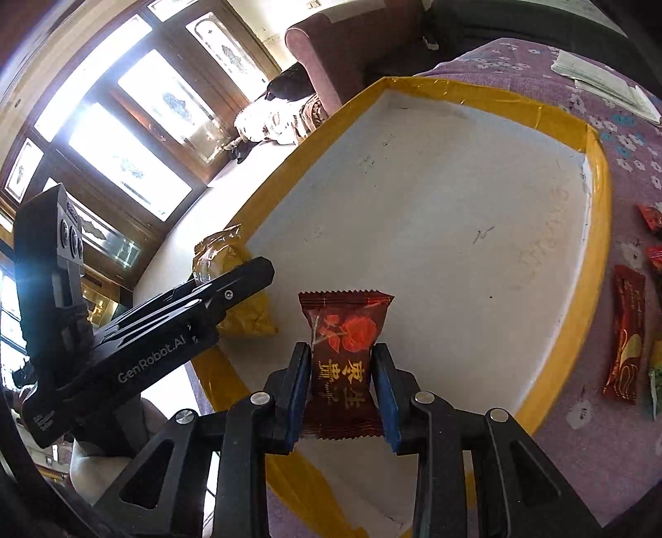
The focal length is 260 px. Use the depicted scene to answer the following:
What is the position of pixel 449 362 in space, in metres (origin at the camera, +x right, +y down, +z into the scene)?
(0.058, 0.041, 0.120)

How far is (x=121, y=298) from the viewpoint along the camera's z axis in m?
2.232

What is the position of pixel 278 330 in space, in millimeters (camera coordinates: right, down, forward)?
(-41, 31, 170)

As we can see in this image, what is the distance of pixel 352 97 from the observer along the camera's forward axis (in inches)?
40.88

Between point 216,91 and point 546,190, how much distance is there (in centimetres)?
313.9

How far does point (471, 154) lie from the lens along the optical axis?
16.7cm

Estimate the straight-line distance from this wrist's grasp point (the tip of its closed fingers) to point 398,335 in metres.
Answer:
0.035

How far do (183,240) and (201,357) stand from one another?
248.5 centimetres

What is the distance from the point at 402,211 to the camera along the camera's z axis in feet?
0.566

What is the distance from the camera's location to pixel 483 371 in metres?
0.111

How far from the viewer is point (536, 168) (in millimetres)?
138

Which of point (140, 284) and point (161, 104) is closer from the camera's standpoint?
point (161, 104)

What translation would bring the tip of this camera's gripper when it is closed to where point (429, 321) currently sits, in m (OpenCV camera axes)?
(0.050, -0.016, 0.005)

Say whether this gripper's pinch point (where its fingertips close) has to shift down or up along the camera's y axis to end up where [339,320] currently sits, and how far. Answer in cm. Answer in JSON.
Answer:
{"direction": "up", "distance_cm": 2.0}

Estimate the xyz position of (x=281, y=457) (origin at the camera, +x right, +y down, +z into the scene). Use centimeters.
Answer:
(-3.2, 9.7, 11.8)

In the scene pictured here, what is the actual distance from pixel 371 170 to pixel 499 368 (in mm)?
177

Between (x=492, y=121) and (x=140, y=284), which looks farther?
(x=140, y=284)

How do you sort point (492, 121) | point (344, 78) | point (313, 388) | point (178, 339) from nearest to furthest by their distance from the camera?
point (178, 339) < point (313, 388) < point (492, 121) < point (344, 78)

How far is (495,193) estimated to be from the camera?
0.147m

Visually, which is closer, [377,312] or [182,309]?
[182,309]

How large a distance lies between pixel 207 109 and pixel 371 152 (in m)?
2.966

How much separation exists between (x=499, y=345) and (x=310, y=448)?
0.401 ft

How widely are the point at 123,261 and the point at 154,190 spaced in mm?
929

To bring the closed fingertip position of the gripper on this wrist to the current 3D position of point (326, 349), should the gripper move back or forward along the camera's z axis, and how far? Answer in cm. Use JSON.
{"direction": "back", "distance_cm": 2.0}

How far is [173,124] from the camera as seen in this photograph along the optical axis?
1.891 m

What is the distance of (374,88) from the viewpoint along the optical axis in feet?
0.668

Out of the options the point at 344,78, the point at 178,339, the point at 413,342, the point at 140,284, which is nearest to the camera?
the point at 178,339
